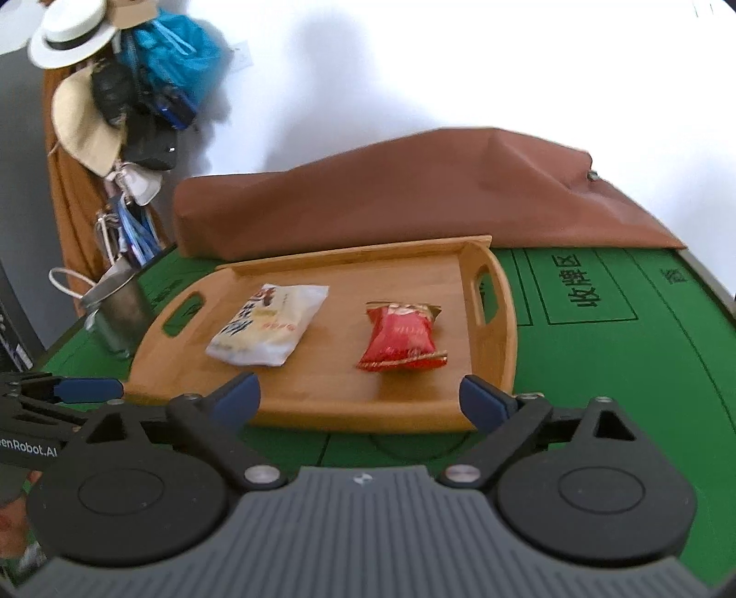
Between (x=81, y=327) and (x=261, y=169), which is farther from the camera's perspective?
(x=261, y=169)

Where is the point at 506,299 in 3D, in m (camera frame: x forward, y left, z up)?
(0.248, -0.111, -0.006)

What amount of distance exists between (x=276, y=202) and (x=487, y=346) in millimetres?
411

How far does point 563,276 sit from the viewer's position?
1.085ft

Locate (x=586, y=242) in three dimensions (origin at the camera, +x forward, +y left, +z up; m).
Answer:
(0.362, -0.281, 0.062)

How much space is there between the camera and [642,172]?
67.8 cm

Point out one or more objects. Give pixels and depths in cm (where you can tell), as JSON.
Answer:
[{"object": "brown cloth-covered bulk", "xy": [413, 203], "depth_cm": 47.0}, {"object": "wooden tray", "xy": [340, 400]}, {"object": "red snack packet", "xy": [402, 337], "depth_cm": 23.8}, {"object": "white snack packet", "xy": [269, 324], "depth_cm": 29.6}, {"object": "steel cup", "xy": [119, 308], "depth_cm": 33.8}]

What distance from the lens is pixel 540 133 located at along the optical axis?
0.737 m

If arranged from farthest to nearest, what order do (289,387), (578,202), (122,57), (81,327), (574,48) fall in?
(122,57)
(574,48)
(81,327)
(578,202)
(289,387)

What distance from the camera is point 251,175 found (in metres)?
0.703

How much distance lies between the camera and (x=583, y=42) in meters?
0.555

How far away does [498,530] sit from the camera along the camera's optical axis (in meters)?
0.040

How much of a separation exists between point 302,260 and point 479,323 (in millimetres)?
251

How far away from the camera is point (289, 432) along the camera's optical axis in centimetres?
23.5

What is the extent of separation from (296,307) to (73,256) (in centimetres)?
103.1

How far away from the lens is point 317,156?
37.28 inches

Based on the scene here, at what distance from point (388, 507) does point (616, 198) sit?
0.645 metres

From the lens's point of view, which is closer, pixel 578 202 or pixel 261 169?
pixel 578 202
